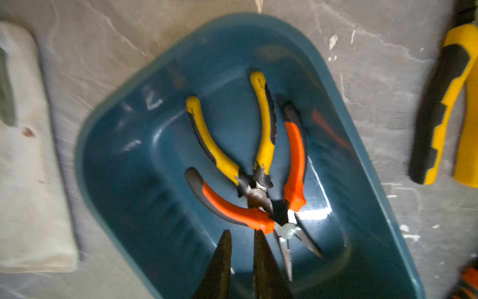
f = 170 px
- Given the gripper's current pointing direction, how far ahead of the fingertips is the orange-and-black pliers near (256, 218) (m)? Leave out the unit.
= 0.040
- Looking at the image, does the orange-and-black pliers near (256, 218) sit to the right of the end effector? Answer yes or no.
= yes
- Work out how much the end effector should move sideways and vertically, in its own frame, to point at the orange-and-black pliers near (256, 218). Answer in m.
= 0.014 right, 0.031 down
